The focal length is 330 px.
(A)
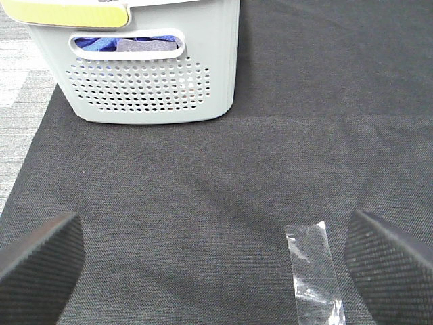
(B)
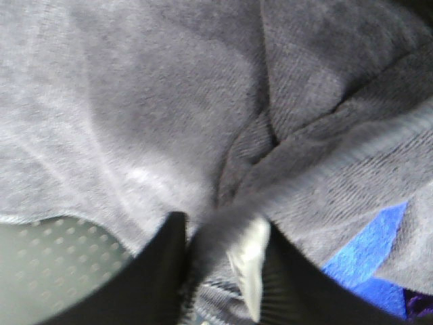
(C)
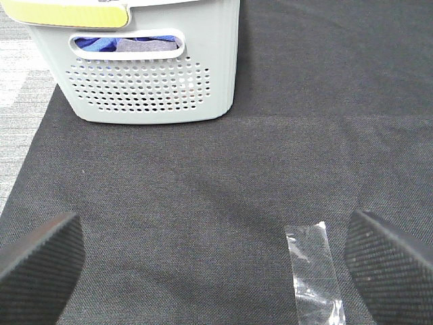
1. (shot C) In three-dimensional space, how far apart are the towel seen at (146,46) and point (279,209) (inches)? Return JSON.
{"estimate_in": 9.5}
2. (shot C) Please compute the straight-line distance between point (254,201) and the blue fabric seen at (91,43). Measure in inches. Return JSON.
{"estimate_in": 10.1}
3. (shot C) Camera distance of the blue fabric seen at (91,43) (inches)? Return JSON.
{"estimate_in": 14.5}
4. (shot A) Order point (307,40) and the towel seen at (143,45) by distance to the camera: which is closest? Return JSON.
{"estimate": "towel seen at (143,45)"}
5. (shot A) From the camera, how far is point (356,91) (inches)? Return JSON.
{"estimate_in": 19.8}
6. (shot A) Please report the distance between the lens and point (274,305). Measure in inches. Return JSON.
{"estimate_in": 12.9}
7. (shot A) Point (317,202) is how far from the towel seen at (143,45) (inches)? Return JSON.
{"estimate_in": 10.6}
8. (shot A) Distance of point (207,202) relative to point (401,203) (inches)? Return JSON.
{"estimate_in": 8.9}
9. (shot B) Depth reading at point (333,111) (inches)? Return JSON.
{"estimate_in": 4.7}
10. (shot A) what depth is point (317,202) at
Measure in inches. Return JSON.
{"estimate_in": 15.5}
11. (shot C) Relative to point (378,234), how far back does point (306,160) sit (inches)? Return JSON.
{"estimate_in": 12.9}
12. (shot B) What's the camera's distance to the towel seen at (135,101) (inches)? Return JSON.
{"estimate_in": 5.9}
